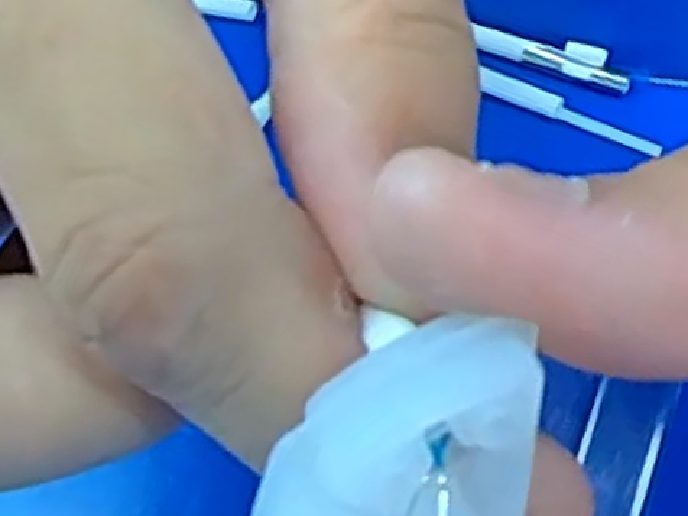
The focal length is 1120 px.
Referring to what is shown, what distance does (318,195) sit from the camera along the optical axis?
3.77 inches

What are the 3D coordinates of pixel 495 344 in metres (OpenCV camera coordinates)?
(0.011, 0.006, 0.079)

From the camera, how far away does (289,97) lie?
0.102m

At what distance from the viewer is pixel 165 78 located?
92 millimetres

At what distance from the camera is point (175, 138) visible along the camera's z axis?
0.297 feet

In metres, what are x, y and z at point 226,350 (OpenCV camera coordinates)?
(-0.009, 0.007, 0.088)

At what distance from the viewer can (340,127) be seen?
98 millimetres

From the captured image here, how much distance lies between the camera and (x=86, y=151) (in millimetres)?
90

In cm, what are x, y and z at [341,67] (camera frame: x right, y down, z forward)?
(0.0, -1.7, 10.0)

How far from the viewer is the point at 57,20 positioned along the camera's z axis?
0.302 feet

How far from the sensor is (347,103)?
9.9 centimetres

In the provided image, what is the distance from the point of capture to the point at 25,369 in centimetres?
9.9
